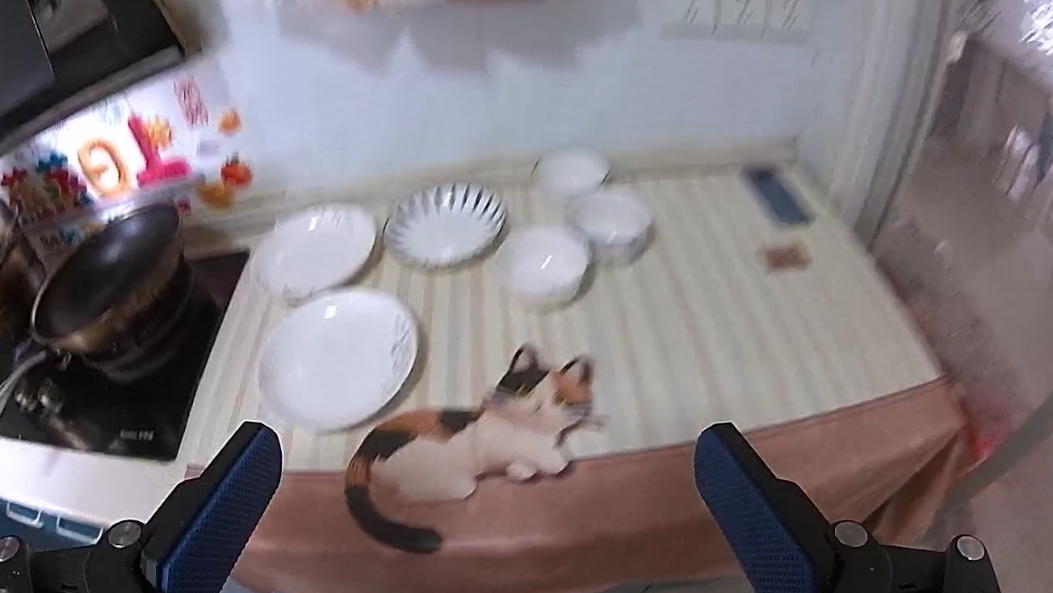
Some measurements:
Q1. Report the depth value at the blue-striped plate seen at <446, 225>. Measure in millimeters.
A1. 744 mm.

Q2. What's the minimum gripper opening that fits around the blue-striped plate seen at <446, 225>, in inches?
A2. It measures about 7.3 in.

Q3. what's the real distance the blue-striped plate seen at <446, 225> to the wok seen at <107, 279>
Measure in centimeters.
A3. They're about 57.0 cm apart.

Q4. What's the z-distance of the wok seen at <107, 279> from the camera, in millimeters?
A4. Maybe 635 mm.

